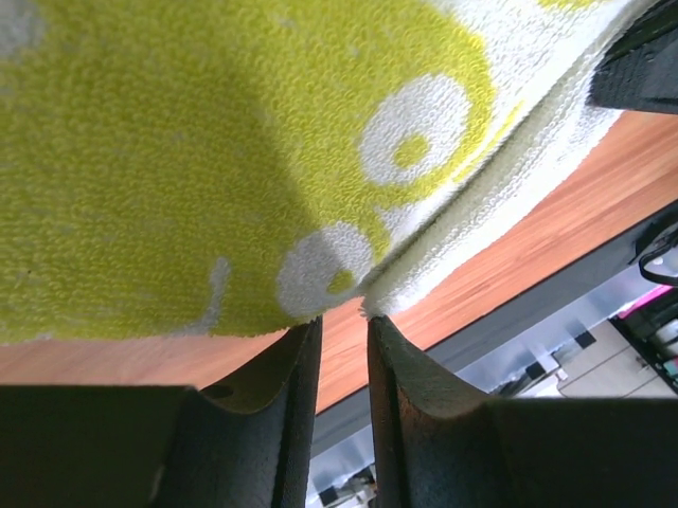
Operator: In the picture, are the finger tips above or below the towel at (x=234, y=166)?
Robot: below
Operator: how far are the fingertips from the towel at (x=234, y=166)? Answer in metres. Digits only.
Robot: 0.093
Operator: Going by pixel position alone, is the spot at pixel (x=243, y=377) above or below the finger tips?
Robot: below
